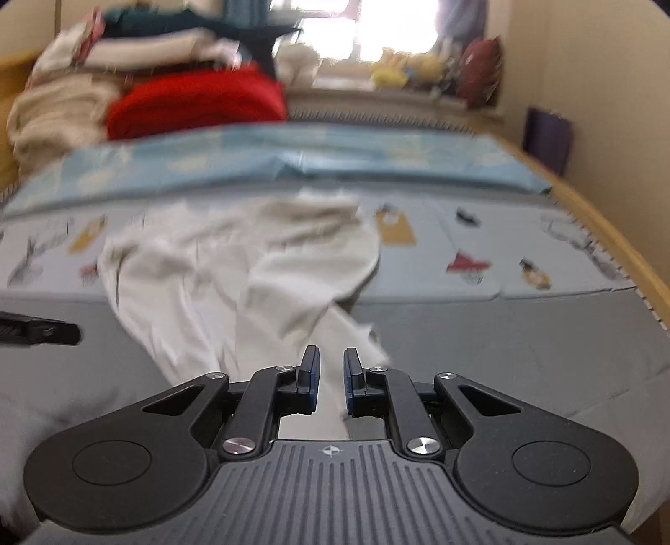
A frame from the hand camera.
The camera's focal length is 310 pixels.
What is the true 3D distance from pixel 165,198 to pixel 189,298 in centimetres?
around 38.4 cm
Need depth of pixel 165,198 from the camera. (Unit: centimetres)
around 61.7 cm
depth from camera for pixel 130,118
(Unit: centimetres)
around 70.4 cm
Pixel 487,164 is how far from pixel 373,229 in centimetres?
around 54.7 cm
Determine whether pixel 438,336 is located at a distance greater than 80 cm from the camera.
no
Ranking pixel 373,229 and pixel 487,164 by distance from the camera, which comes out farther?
pixel 487,164
